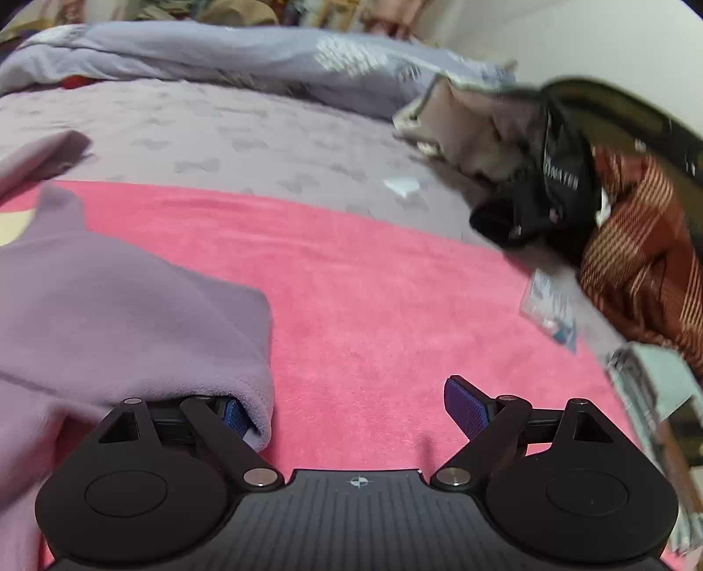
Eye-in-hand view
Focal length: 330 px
the spot at pixel (589,365) depth (from camera): 296mm
greater camera distance (the spot at pixel (161,201), the spot at pixel (347,460)): the spot at pixel (161,201)
the spot at pixel (196,259) camera distance: 218mm
the spot at pixel (336,175) camera distance: 412mm
measured depth of the spot at pixel (296,43): 581mm
